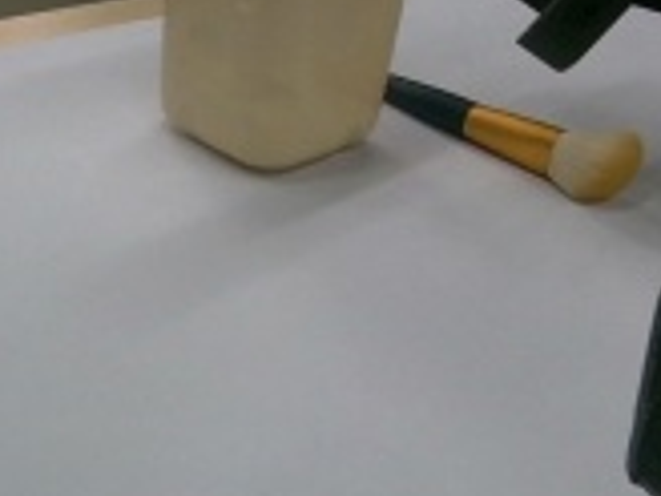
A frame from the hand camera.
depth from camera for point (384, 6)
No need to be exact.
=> That's 373 mm.
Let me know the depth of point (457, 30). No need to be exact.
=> I'd say 586 mm.
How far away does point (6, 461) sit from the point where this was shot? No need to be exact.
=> That's 218 mm.
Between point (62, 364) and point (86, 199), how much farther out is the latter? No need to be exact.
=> Around 85 mm deeper.
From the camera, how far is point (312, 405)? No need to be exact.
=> About 260 mm.
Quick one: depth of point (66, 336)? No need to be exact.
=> 266 mm from the camera.
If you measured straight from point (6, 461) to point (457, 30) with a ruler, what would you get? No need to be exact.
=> It's about 446 mm.
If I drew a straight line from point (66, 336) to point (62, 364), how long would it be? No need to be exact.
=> I get 14 mm.
